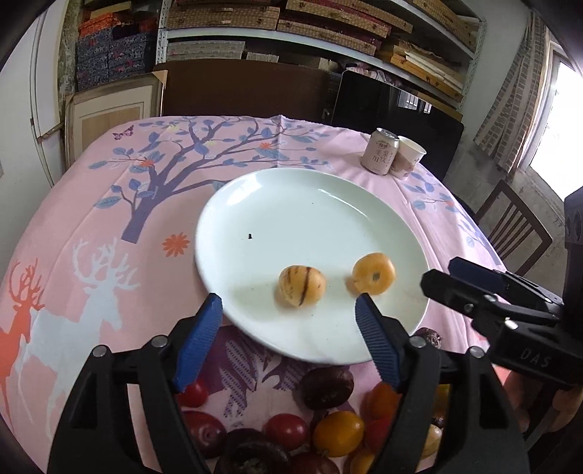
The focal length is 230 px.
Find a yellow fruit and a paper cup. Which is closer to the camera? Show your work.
Yellow fruit: at (302, 285), depth ≈ 17.7 cm
Paper cup: at (410, 154), depth ≈ 40.2 cm
Comparison: 17.7 < 40.2
Closer: yellow fruit
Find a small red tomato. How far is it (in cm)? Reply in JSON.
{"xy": [286, 430], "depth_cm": 11.0}
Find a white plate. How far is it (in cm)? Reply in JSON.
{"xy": [316, 219], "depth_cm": 28.5}
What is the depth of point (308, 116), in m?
1.056
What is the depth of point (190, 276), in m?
0.201
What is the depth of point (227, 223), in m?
0.236
